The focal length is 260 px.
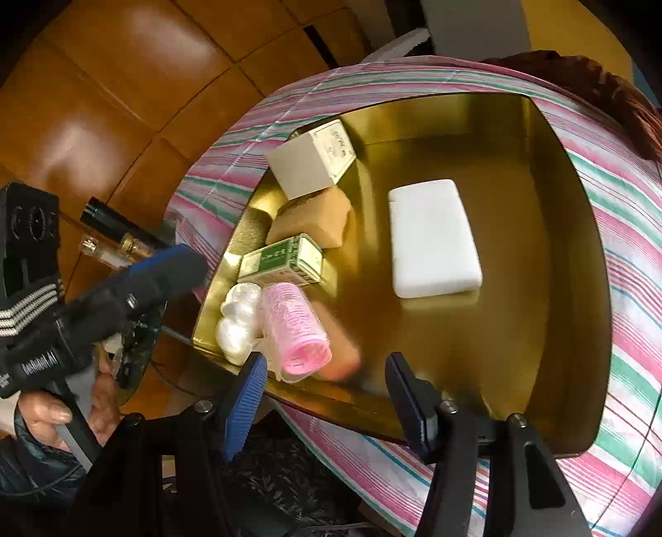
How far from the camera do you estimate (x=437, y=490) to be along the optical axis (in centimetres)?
4.2

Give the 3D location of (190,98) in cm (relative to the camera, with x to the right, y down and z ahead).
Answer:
(-44.7, -63.2, 57.7)

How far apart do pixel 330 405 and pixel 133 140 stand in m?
0.894

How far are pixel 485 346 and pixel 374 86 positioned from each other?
1.464 ft

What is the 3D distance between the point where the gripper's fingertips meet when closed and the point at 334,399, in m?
0.055

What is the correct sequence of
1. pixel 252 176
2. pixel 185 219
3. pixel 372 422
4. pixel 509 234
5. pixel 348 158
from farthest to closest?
pixel 185 219, pixel 252 176, pixel 348 158, pixel 509 234, pixel 372 422

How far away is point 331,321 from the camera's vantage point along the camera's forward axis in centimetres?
19.3

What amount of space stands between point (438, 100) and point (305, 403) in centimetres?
27.9

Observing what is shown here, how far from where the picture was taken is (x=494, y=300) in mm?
140

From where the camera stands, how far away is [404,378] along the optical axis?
0.092 m

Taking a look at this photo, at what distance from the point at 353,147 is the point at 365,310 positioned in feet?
0.665

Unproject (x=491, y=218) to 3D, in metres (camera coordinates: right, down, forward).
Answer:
(0.128, -0.054, 0.160)

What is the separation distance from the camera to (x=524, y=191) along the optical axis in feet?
0.495

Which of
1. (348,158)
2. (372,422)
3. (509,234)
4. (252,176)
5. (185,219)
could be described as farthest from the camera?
(185,219)

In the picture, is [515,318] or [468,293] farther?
[468,293]

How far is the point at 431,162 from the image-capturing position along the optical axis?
8.24 inches

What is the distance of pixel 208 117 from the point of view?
25.89 inches

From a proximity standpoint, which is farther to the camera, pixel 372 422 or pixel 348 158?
pixel 348 158

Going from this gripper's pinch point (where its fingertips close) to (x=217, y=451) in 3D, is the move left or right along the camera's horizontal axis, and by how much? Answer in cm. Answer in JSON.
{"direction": "left", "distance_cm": 3.3}

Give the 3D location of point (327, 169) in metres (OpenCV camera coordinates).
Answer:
(0.002, -0.097, 0.191)

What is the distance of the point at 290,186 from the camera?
21.0 centimetres

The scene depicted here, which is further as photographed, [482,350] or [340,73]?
[340,73]

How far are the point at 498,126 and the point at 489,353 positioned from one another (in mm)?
216

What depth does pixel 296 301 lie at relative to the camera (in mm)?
172

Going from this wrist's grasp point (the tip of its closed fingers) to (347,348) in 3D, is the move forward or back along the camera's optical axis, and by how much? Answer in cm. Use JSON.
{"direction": "forward", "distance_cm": 4.9}

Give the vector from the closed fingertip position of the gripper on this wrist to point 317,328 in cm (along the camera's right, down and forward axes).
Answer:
(-0.6, -1.2, 2.9)

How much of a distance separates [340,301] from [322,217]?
6.8 centimetres
